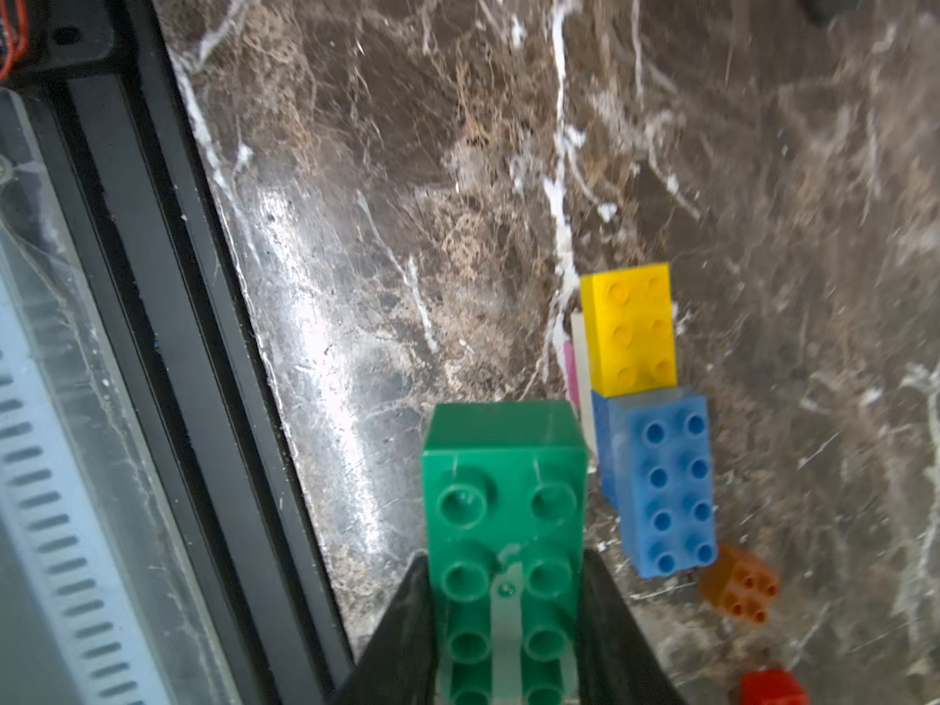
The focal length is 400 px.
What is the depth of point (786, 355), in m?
0.24
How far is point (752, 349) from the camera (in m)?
0.23
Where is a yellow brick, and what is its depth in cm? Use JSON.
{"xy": [627, 299], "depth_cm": 16.0}
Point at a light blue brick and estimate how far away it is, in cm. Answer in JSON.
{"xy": [658, 427], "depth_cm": 14.6}
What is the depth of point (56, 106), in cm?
17.1
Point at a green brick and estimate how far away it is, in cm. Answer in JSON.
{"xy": [505, 453], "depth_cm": 7.5}
